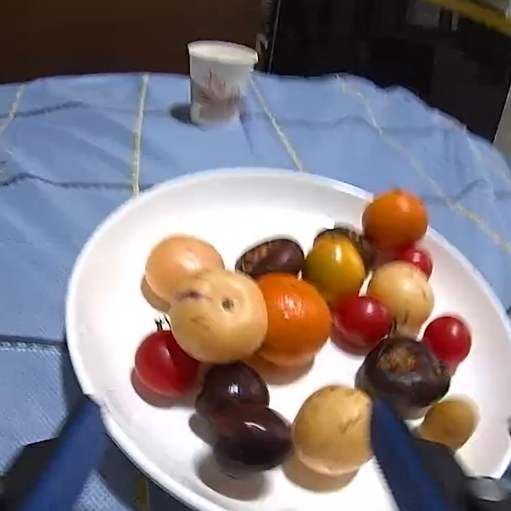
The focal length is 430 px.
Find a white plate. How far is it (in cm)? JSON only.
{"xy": [242, 207], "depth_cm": 30.0}
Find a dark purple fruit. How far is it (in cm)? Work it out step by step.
Pixel: (231, 382)
Edges: (197, 395), (263, 380)
Apparent size = √((263 − 197)² + (395 − 380)²) = 68 px
True size ≈ 2.9 cm
Depth = focal length × true size / apparent size = 430 × 2.9 / 68 = 18.3 cm
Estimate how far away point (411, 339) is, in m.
0.222
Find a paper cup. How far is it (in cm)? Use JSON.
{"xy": [219, 67], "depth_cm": 39.3}
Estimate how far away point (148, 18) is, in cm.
103.5
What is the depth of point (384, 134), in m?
0.511
